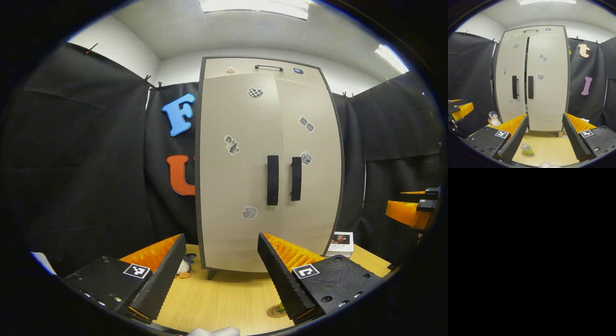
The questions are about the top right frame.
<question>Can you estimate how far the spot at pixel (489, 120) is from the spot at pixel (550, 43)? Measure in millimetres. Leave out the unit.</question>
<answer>998</answer>
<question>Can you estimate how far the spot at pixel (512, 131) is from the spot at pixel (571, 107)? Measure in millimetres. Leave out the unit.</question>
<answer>1067</answer>
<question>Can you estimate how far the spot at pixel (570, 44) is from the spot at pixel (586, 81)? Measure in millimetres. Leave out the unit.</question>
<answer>677</answer>
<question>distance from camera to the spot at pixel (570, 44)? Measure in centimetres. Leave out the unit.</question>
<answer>89.3</answer>
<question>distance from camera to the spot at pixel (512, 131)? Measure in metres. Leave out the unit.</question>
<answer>0.082</answer>
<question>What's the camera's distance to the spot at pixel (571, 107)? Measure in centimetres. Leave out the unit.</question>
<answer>91.8</answer>
